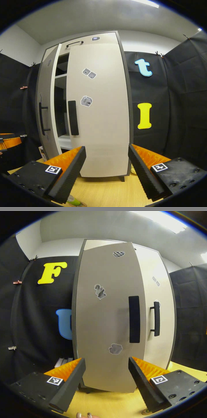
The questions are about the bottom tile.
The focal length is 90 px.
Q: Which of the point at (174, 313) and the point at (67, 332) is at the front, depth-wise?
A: The point at (174, 313)
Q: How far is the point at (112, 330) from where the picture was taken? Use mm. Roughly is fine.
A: 303 mm
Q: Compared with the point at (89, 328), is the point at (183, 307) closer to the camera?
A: No
